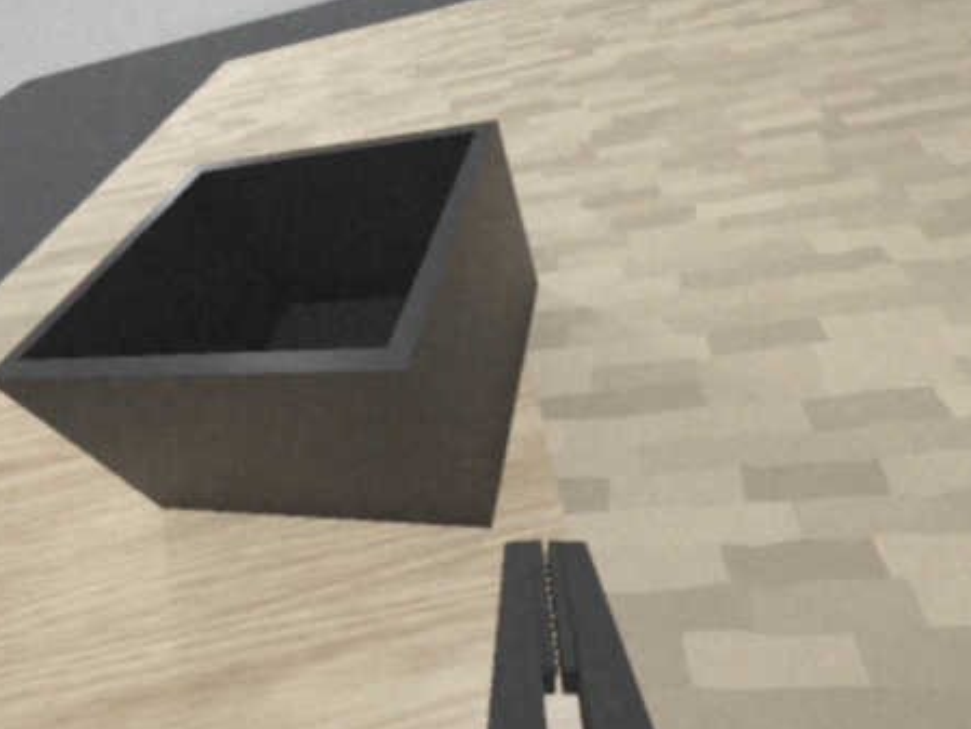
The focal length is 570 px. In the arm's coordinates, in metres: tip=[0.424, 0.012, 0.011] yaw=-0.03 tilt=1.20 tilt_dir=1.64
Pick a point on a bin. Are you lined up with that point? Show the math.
Bin: at (303, 286)
Where the gripper would land, going straight down: (593, 666)
Error right in the image ~ -0.128 m
Error up in the image ~ 0.184 m
Image right, in the arm's axes = (cos(yaw), sin(yaw)) = (cos(-0.03), sin(-0.03)) = (1.000, -0.030)
Image up, in the arm's axes = (-sin(yaw), cos(yaw)) = (0.030, 1.000)
Move = error right * image right + error up * image up = -0.128 * (1.000, -0.030) + 0.184 * (0.030, 1.000) = (-0.122, 0.188) m
Target = tip + move = (0.424, 0.012) + (-0.122, 0.188) = (0.302, 0.200) m
Distance to move = sqrt((-0.122)**2 + 0.188**2) = 0.224 m
Lined up (within 0.02 m)? 0.224 >= 0.02, so no
